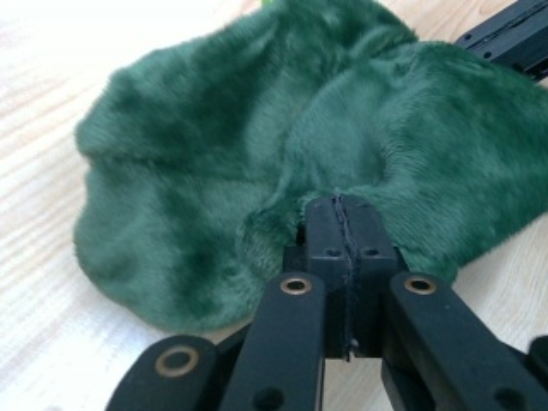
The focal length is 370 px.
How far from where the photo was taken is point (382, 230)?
0.086m

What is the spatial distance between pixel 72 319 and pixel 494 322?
0.177 metres

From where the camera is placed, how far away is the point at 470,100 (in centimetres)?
10.6

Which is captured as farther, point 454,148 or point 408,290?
point 454,148

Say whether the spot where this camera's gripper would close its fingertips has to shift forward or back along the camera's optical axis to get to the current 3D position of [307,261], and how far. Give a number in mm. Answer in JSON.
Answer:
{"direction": "back", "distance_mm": 32}

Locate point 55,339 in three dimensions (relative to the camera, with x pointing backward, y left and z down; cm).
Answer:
(-14.4, 8.1, 5.0)

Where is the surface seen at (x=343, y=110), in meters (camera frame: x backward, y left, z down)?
(-0.129, -0.024, -0.033)

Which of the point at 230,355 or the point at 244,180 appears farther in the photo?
the point at 244,180

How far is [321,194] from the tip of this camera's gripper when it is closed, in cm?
1.4

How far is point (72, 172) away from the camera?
177 mm

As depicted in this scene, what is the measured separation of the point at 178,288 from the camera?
0.380 feet

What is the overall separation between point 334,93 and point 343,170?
29 mm

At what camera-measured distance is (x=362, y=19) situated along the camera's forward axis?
0.163 metres

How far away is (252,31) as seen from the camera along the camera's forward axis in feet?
0.489

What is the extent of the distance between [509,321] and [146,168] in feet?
0.546

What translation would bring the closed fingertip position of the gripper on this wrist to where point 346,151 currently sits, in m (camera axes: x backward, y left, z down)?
(-0.012, -0.008, -0.026)

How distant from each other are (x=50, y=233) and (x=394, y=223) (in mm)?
142

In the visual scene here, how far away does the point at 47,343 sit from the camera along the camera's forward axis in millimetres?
143

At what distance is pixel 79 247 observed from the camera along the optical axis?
130 mm

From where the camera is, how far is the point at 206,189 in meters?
0.133

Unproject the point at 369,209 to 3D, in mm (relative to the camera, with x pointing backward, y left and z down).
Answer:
(-95, -25, 1)

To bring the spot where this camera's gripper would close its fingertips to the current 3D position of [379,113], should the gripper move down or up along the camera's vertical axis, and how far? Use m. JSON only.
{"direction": "up", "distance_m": 0.038}

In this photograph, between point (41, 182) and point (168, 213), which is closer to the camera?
point (168, 213)

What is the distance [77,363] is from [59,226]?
0.058m

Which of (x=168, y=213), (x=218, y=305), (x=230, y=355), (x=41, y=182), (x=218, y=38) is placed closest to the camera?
(x=230, y=355)

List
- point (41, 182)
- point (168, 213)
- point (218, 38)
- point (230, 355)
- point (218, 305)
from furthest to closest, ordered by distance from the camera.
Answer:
point (41, 182)
point (218, 38)
point (168, 213)
point (218, 305)
point (230, 355)

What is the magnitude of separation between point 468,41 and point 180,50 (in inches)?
4.25
